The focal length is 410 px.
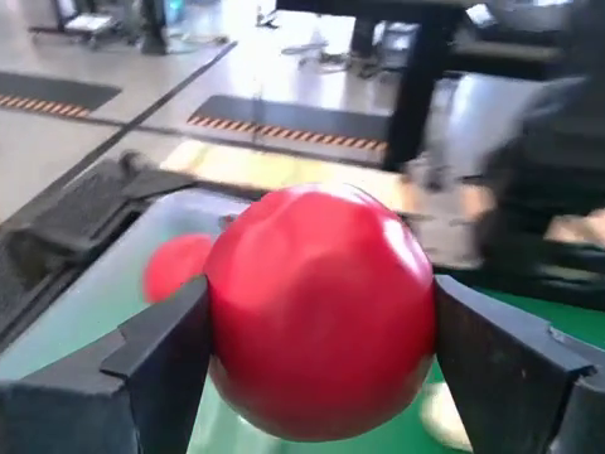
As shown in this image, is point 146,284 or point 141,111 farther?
point 141,111

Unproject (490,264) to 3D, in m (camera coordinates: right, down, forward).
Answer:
(0.164, 0.033, 0.362)

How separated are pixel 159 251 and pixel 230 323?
21.9 cm

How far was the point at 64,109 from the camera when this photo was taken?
2.421 metres

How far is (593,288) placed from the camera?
0.359m

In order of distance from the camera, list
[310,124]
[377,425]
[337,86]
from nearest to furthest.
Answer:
[377,425], [310,124], [337,86]

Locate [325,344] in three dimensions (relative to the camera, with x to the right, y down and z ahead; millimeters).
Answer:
(5, 24, 84)

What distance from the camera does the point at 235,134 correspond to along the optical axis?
2.171 m

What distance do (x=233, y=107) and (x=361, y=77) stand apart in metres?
0.924

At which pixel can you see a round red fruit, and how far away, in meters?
(318, 309), 0.084 meters

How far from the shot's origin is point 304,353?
0.084 m

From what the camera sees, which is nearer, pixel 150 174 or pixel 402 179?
pixel 150 174

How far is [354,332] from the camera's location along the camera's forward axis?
8.4 cm

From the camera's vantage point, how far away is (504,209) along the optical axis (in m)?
0.342

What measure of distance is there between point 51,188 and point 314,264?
208.8cm

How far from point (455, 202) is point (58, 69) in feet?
11.088

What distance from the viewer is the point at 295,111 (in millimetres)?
2335

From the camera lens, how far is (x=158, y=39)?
3181 millimetres
